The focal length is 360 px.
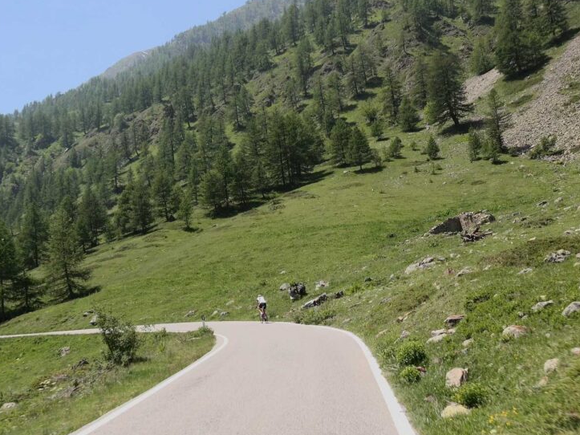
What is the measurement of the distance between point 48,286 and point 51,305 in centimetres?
399

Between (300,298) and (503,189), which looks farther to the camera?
(503,189)

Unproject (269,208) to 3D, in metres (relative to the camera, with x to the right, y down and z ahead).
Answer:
(-4.05, -1.80, 71.28)

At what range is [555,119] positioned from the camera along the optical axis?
64.8 meters

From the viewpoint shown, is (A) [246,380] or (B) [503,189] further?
(B) [503,189]

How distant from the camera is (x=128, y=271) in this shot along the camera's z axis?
192 feet

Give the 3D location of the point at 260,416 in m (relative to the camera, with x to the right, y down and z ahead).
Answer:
(-0.57, 3.76, 6.81)

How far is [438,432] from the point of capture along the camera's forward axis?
5.37 metres

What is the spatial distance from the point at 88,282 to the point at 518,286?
6353 centimetres

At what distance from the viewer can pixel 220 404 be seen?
7719mm

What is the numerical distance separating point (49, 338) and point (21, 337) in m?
6.41

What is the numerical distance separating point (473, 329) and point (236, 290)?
30.1 metres

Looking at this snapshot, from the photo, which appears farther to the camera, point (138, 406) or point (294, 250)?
point (294, 250)

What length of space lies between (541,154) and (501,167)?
6050 millimetres

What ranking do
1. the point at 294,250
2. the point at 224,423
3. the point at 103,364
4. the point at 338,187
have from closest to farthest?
the point at 224,423 → the point at 103,364 → the point at 294,250 → the point at 338,187

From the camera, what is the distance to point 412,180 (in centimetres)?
6441

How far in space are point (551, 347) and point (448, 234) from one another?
28.4 meters

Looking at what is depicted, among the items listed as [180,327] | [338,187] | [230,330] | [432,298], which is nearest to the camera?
[432,298]

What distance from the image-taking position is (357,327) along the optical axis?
1717 centimetres

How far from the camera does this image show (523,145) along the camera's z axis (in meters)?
63.4

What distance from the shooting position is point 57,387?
60.1ft

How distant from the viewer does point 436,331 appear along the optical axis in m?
10.8

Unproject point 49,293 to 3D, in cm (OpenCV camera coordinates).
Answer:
(-4111, 1295, 6032)
